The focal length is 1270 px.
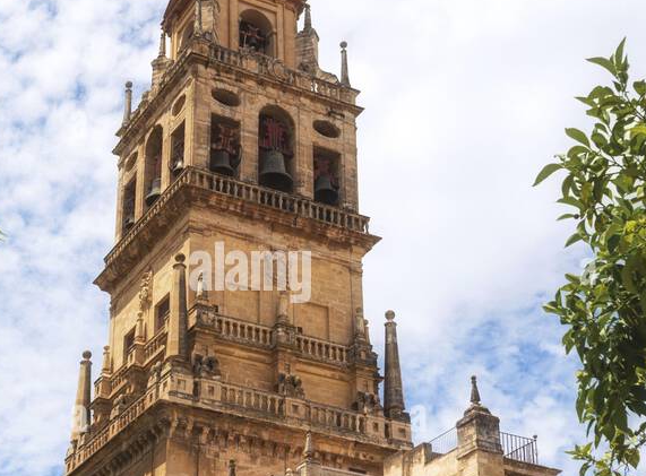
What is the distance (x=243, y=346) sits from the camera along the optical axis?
137 feet

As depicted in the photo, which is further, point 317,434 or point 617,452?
point 317,434

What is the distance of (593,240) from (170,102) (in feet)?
134

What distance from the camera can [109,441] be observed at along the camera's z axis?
134 feet

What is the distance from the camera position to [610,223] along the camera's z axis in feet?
30.8

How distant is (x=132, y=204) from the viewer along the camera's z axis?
50080 mm

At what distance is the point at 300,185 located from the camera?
4709 cm

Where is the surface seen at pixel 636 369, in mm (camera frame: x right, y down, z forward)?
(2448, 1033, 10025)

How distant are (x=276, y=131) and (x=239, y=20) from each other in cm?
619

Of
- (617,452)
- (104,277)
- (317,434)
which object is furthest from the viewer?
(104,277)

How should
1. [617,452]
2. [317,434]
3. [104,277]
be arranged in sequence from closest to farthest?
[617,452], [317,434], [104,277]

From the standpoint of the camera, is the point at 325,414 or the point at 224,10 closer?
the point at 325,414

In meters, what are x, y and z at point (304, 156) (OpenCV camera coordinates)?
(-0.70, -3.06, 48.21)

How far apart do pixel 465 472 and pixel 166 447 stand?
9.73 m

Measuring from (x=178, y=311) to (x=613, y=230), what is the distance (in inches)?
1287

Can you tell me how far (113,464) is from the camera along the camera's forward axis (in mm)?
41066

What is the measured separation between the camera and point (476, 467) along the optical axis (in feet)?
108

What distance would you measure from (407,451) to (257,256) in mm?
9779

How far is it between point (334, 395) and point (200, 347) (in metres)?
5.43

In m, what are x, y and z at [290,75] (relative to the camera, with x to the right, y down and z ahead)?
(-1.31, -6.36, 50.19)

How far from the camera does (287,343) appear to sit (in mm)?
42173

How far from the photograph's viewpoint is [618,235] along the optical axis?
9.17 metres
